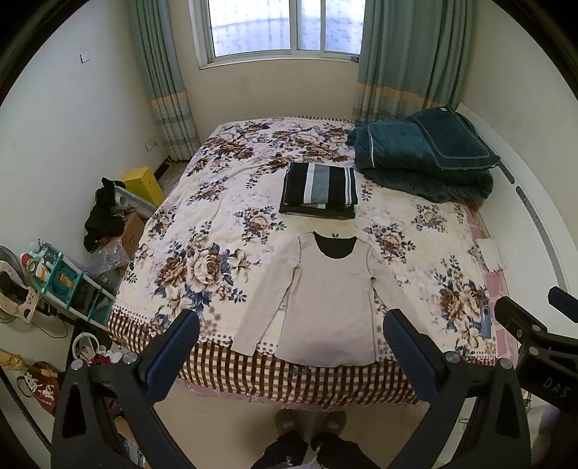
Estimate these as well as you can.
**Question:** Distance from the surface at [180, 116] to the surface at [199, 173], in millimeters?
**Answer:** Approximately 1033 mm

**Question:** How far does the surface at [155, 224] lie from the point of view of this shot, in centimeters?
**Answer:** Approximately 97.1 cm

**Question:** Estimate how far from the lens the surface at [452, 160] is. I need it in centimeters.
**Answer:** Approximately 78.3 cm

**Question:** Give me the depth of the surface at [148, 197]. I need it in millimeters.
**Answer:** Approximately 1540 mm

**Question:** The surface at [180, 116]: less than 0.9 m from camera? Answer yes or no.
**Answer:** No

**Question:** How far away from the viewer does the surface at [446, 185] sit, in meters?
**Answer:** Approximately 0.892 m

